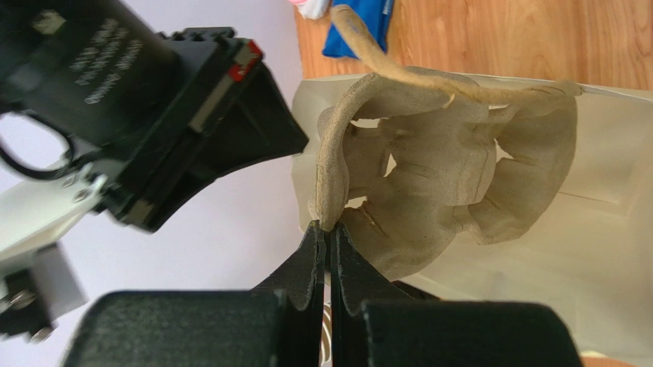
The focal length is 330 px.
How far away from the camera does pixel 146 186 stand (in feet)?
0.458

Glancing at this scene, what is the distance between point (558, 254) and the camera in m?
0.399

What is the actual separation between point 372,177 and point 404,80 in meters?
0.060

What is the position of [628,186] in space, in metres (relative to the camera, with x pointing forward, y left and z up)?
(0.338, -0.307, 0.000)

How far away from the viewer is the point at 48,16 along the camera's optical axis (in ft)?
0.348

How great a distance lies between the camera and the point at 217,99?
15.2 centimetres

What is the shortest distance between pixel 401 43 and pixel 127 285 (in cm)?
65.9

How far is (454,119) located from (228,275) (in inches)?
26.04

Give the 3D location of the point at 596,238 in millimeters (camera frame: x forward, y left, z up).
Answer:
(367, -297, -59)

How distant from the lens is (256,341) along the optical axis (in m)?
0.030

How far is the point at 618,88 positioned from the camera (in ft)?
1.090

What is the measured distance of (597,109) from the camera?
0.349m

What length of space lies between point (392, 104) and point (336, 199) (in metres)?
0.044

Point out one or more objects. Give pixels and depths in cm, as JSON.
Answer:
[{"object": "pulp carrier", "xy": [429, 191], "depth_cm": 16.8}]

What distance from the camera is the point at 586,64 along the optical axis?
1.154ft

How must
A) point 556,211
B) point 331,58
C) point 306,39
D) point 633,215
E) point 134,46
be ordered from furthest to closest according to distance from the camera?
point 306,39 → point 331,58 → point 556,211 → point 633,215 → point 134,46

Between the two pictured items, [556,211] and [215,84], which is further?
[556,211]

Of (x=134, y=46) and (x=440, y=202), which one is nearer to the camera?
(x=134, y=46)
